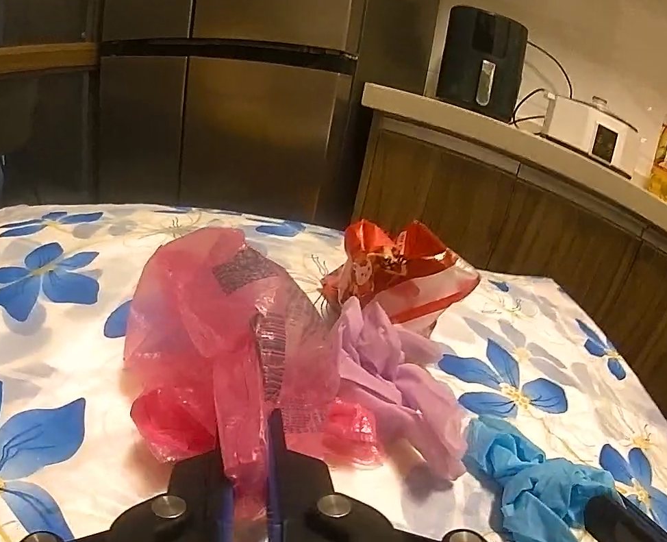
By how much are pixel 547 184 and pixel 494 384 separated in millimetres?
642

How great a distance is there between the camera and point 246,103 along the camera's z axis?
80.8 centimetres

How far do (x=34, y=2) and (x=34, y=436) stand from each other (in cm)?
119.4

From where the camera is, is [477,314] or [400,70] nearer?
[477,314]

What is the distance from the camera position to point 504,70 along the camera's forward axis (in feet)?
3.207

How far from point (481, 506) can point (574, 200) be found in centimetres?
74.6

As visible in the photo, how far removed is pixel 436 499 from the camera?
0.167 meters

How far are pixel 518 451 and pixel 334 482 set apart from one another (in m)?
0.096

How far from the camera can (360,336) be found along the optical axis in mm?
193

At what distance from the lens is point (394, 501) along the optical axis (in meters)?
0.161

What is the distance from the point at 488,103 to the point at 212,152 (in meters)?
0.695

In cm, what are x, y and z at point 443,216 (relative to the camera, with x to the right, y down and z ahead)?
(23.2, -11.5, 86.6)

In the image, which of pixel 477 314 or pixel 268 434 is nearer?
pixel 268 434

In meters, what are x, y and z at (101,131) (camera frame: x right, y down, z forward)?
(-0.615, -0.408, 1.000)

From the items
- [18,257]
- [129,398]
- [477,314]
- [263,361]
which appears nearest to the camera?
[263,361]

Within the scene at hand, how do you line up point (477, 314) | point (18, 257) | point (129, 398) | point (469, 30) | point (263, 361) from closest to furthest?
point (263, 361), point (129, 398), point (18, 257), point (477, 314), point (469, 30)

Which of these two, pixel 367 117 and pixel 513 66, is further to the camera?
pixel 513 66

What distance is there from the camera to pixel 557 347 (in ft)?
1.184

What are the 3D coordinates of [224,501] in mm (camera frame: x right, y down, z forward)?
(-22, 49, 78)

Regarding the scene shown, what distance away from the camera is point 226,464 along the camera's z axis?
0.289ft

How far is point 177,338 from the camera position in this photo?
0.129 meters

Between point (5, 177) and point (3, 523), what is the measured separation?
1138 mm

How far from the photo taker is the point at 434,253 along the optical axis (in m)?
0.236
